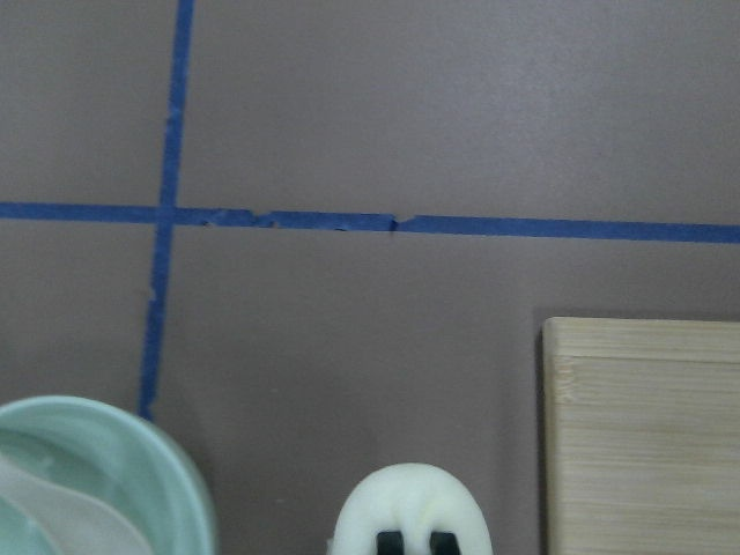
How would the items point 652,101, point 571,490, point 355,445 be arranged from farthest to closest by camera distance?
1. point 652,101
2. point 355,445
3. point 571,490

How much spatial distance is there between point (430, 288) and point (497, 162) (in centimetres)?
8.0

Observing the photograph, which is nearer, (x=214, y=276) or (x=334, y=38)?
(x=214, y=276)

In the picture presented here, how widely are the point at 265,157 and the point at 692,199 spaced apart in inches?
9.18

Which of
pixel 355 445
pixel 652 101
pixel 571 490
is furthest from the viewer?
pixel 652 101

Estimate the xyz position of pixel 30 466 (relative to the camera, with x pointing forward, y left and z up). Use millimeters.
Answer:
(249, 159, -89)

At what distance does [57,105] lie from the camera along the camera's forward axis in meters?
0.311

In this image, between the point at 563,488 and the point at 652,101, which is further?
the point at 652,101

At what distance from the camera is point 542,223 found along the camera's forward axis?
287 millimetres

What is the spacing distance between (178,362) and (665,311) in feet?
0.837

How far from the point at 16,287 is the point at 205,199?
11.4 cm

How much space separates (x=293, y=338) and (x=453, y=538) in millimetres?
138

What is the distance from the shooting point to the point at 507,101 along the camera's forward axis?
0.300 metres

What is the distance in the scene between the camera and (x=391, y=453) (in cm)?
27.0

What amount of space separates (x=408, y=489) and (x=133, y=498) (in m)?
0.145

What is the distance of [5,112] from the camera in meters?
0.312

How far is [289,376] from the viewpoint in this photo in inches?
11.00

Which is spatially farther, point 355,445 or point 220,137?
point 220,137

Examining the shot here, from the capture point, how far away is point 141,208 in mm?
298

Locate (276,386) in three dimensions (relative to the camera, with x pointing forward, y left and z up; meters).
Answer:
(0.279, 0.049, -0.058)

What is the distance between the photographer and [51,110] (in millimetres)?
311

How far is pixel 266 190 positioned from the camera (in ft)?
0.975

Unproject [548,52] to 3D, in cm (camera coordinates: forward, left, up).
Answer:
(30.4, -10.1, 12.7)
